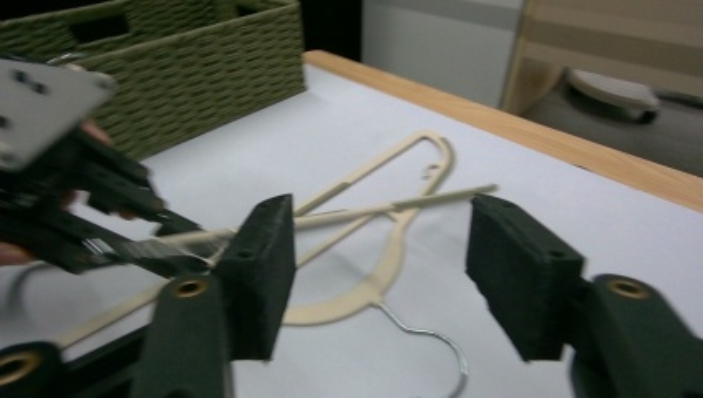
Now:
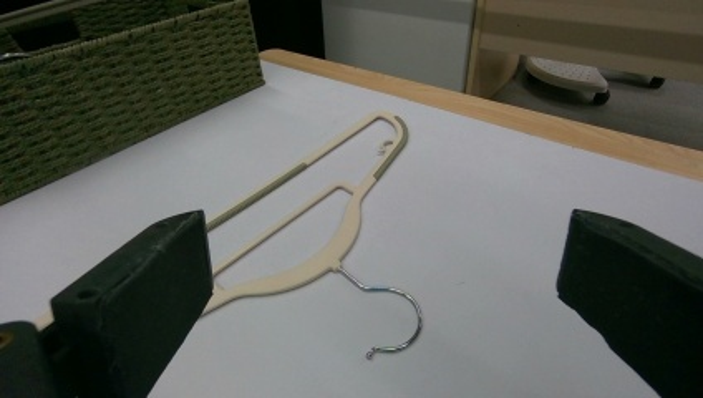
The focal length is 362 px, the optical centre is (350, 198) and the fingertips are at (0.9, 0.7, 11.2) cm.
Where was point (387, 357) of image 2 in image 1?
out of view
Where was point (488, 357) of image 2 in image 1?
out of view
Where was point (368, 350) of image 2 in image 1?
out of view
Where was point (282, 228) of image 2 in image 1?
[322, 252]
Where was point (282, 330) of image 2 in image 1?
[320, 367]
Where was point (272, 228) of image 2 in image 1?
[312, 251]
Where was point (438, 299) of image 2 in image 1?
[483, 352]
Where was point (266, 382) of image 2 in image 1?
out of view
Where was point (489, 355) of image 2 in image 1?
out of view
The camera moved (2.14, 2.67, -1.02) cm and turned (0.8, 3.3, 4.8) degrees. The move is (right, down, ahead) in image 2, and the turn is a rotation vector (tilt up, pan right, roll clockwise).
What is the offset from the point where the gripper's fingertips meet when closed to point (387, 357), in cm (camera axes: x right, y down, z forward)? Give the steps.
Same point in image 1: out of view, so can't triangulate
Estimated depth ≈ 21.8 cm
Right of the camera = (x - centre x) · depth / focal length = (387 - 350) · 21.8 / 362 = 2.2 cm
Down from the camera = (y - centre y) · depth / focal length = (357 - 198) · 21.8 / 362 = 9.6 cm
From the fingertips = (right, down, depth) - fingertips = (2.2, 9.6, 21.8) - (0.9, 0.7, 11.2) = (1.3, 8.9, 10.6) cm
Would closing now pinch that exact spot? no
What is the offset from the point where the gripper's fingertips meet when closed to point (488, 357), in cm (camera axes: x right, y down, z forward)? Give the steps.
Same point in image 1: out of view, so can't triangulate
Estimated depth ≈ 21.3 cm
Right of the camera = (x - centre x) · depth / focal length = (488 - 350) · 21.3 / 362 = 8.1 cm
Down from the camera = (y - centre y) · depth / focal length = (357 - 198) · 21.3 / 362 = 9.4 cm
From the fingertips = (right, down, depth) - fingertips = (8.1, 9.4, 21.3) - (0.9, 0.7, 11.2) = (7.2, 8.7, 10.1) cm
Would closing now pinch that exact spot? no
